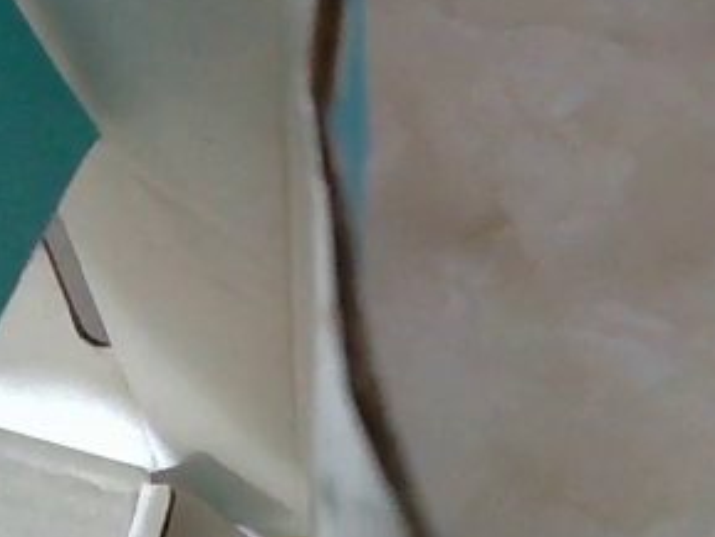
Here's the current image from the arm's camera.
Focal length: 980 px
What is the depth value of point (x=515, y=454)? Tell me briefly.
17.4 centimetres from the camera.
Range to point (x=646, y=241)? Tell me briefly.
Roughly 18.9 centimetres from the viewpoint.
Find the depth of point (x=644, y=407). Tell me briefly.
I'd estimate 17.7 centimetres.
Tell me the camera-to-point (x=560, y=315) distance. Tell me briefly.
Looks like 18.3 centimetres.
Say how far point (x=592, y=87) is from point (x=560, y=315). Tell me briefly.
roughly 5.0 centimetres
